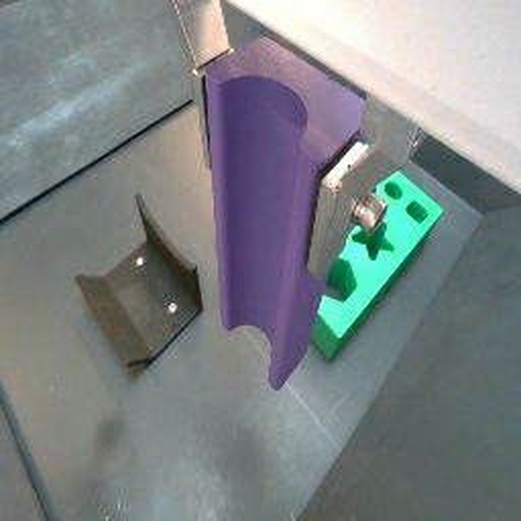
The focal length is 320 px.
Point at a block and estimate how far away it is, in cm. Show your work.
Pixel: (367, 269)
Opposite edges: (315, 342), (418, 188)
Size in pixels = √((418 − 315)² + (342 − 188)²) = 185 px
Physical size ≈ 23.4 cm
Distance = focal length × physical size ÷ size in pixels = 320 × 23.4 ÷ 185 = 40.5 cm
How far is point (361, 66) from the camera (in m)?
0.074
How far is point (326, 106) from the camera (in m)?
0.118
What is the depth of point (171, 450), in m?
0.342
